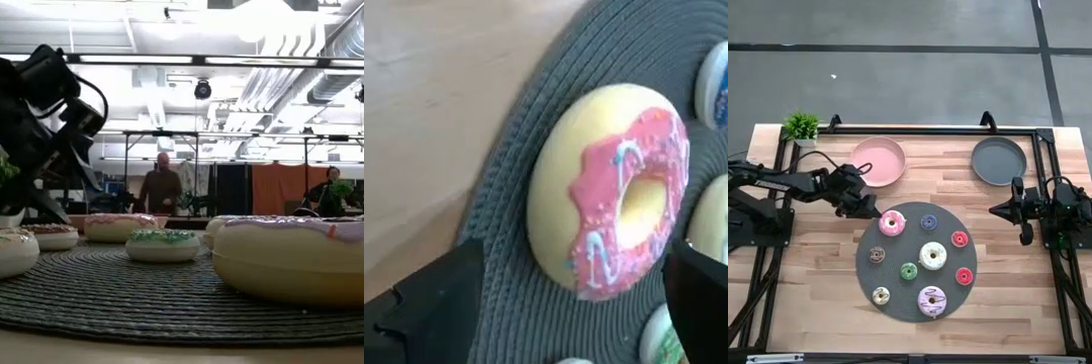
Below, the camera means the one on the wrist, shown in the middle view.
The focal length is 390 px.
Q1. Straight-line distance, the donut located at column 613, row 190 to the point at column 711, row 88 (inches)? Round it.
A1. It comes to 5 inches.

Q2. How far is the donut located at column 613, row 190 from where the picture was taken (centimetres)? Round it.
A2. I'd say 13 centimetres.

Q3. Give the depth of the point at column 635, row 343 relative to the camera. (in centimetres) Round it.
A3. That's 26 centimetres.

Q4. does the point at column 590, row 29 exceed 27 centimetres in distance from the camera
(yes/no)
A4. No

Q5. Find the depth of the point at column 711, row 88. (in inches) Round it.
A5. That's 8 inches.

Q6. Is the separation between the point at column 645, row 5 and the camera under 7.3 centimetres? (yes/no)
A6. No

